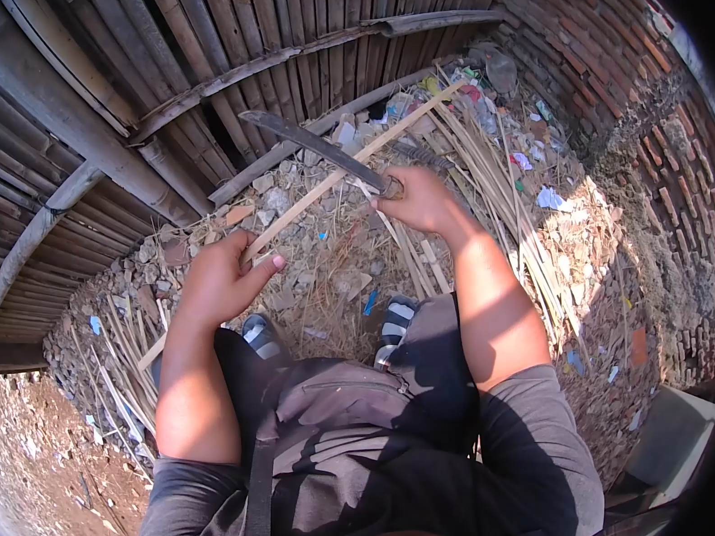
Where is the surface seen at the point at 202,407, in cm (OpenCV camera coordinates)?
(-16.8, 15.9, 24.8)

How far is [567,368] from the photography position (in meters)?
0.809

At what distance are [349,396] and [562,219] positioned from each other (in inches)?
39.50

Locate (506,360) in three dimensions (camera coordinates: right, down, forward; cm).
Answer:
(18.2, 11.0, 28.8)

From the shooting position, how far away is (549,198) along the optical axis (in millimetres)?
867

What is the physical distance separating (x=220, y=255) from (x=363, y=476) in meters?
0.290

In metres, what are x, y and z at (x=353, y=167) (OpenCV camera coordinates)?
(-0.003, -0.131, 0.348)

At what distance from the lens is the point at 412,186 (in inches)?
14.06

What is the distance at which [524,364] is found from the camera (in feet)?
0.919

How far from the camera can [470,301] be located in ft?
1.076

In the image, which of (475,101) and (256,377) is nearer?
(256,377)

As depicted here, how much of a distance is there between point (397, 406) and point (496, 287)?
8.01 inches

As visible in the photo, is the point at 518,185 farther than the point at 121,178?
Yes

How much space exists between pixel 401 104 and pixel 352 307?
0.711 meters

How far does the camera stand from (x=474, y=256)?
32.2 cm

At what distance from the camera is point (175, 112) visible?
0.399 meters

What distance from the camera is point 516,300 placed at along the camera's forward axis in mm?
291

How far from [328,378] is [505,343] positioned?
23.1 centimetres

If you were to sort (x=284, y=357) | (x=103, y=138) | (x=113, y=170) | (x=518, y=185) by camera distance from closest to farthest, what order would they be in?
(x=103, y=138)
(x=113, y=170)
(x=284, y=357)
(x=518, y=185)

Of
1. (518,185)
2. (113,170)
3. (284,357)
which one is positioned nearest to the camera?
(113,170)

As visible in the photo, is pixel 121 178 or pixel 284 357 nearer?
pixel 121 178

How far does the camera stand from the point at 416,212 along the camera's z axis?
13.99 inches

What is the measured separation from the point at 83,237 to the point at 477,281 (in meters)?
0.906
